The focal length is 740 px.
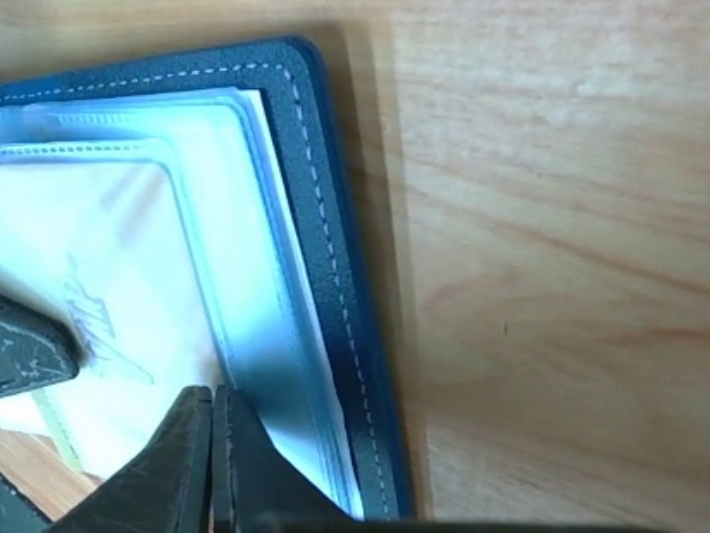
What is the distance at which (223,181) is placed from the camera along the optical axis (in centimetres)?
11.7

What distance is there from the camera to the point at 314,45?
105mm

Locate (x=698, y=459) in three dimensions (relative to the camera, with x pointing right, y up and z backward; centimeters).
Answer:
(4.1, -2.4, -9.8)

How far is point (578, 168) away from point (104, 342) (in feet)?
0.332

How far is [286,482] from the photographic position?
9.1 centimetres

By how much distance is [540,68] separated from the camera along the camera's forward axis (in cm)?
9.0

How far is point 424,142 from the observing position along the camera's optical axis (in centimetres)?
10.3

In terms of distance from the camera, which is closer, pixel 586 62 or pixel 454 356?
pixel 586 62

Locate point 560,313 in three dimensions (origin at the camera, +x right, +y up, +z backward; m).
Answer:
(0.026, -0.006, -0.101)

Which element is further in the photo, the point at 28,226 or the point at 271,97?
the point at 28,226

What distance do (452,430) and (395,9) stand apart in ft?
0.211

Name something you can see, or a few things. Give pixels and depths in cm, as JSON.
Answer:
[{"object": "sleeve", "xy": [269, 318], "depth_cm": 12.5}]

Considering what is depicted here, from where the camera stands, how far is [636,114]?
3.38 inches

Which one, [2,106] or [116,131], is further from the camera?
[2,106]

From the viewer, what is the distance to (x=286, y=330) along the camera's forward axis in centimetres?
12.5

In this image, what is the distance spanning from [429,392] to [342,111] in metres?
0.046

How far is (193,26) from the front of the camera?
122 mm

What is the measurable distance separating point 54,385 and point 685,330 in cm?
13.3
